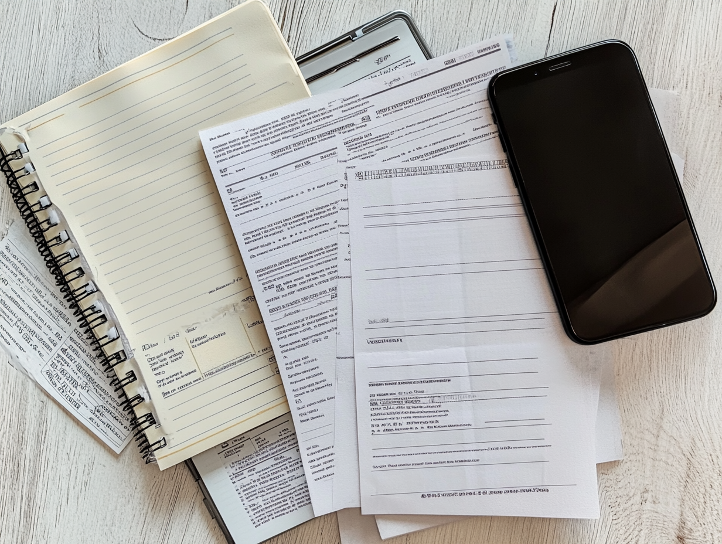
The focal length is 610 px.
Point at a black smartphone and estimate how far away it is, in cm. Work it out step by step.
Pixel: (601, 193)
Endpoints: (551, 57), (651, 328)
Apparent span = √((651 − 551)² + (328 − 57)²) = 289 px
Real span ≈ 14.2 cm
Distance from the camera = focal length × real span / apparent span = 610 × 14.2 / 289 = 30.0 cm
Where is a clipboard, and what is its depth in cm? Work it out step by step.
Pixel: (365, 53)
Endpoints: (303, 76), (420, 33)
Apparent span = √((420 − 303)² + (76 − 33)²) = 125 px
Real span ≈ 6.4 cm
Distance from the camera = focal length × real span / apparent span = 610 × 6.4 / 125 = 31.2 cm
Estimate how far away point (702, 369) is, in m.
0.318
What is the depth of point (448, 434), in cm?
31.0
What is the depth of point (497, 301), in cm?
30.7
